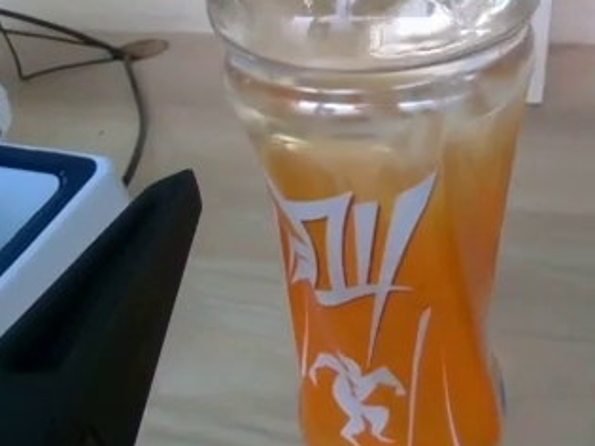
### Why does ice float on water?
Ice floats because it is less dense than liquid water.

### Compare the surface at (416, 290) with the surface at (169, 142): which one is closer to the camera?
the surface at (416, 290)

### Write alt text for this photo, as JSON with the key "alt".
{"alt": "A clear bottle with white markings and orange contents on a pale surface, beside a black gripper finger"}

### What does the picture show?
A clear bottle with orange contents and white markings stands on a pale wood-look surface, with a black gripper finger, a white and blue object and a dark cable to the left.

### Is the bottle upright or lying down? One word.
Upright

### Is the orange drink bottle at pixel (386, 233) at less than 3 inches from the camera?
no

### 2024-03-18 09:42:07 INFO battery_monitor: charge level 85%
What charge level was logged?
85%

